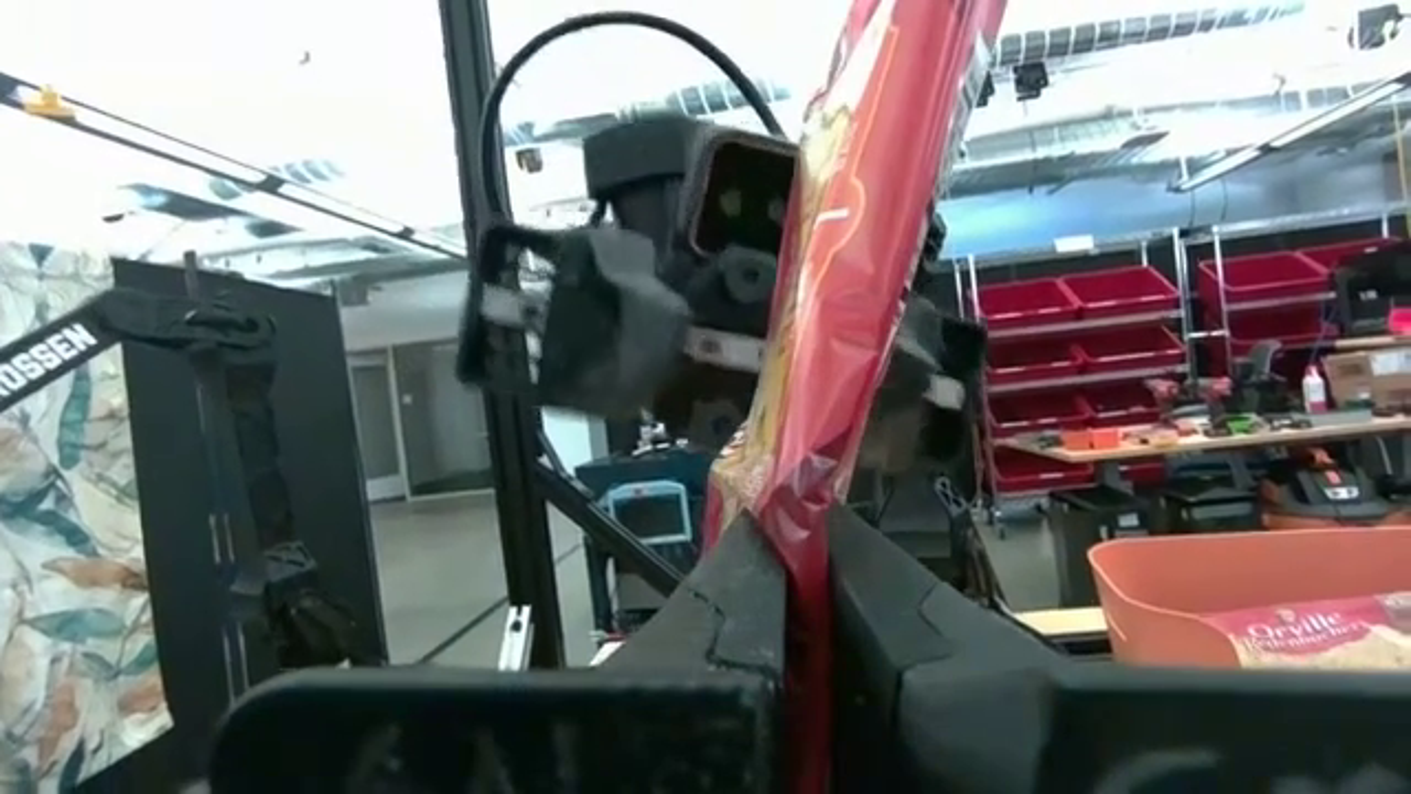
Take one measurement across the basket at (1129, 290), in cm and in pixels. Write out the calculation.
Real size ≈ 50.6 cm
Edge pixels: (1077, 298), (1171, 286)
Apparent size = sqrt((1171 - 1077)^2 + (298 - 286)^2) = 95 px
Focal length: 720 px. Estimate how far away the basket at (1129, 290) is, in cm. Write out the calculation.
Distance from the camera = focal length * real size / apparent size = 720 * 50.6 / 95 = 383.5 cm
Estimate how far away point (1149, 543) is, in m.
0.54
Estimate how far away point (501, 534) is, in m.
0.63
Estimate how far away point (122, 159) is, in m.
3.75
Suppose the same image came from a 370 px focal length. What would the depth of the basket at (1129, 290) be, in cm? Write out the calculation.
Distance from the camera = focal length * real size / apparent size = 370 * 50.6 / 95 = 197.1 cm
